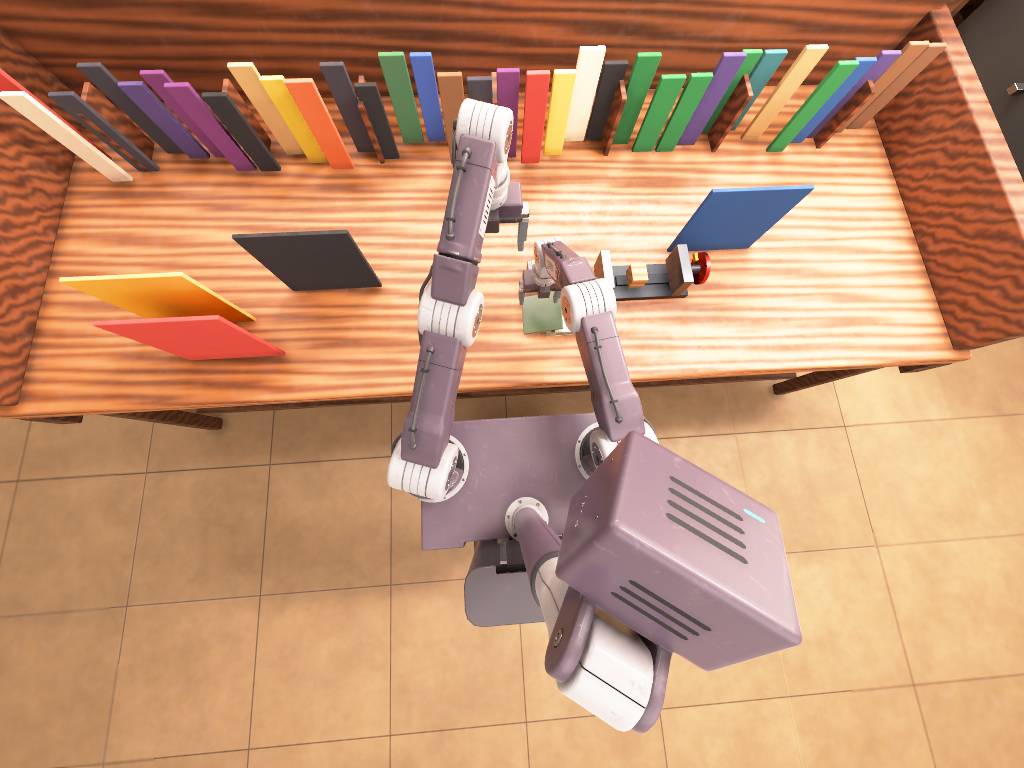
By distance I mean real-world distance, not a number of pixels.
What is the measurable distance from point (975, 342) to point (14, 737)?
397.2cm

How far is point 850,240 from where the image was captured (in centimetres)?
133.5

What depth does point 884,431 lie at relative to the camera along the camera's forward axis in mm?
2003

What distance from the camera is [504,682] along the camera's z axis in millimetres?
1693

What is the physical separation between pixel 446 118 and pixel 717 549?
4.584 ft

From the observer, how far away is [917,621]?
1798 mm

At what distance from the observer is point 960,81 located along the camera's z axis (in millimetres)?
1190

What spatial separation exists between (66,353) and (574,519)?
1720 mm

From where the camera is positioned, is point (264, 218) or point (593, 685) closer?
point (593, 685)

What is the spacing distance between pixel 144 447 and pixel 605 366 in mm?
2373

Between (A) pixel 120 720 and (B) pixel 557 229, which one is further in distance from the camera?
(A) pixel 120 720

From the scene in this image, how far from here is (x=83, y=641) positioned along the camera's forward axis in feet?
5.525

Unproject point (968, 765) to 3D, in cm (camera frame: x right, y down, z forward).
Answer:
(203.7, 170.2, 167.1)

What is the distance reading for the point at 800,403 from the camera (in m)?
2.025

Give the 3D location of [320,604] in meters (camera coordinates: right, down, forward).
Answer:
(-0.892, 1.027, 1.743)

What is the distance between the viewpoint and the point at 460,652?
1.715 meters

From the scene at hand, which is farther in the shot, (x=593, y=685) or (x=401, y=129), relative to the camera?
(x=401, y=129)

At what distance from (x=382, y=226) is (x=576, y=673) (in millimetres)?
1395

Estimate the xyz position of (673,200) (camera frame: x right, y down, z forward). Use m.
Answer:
(0.583, -0.663, 1.352)

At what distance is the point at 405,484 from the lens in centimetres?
64.9

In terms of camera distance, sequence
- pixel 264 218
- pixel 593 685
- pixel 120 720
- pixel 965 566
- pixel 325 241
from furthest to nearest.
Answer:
pixel 965 566, pixel 120 720, pixel 264 218, pixel 325 241, pixel 593 685

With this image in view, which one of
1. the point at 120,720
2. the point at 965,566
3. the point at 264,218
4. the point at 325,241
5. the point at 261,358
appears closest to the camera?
the point at 325,241

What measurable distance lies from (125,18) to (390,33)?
779 mm
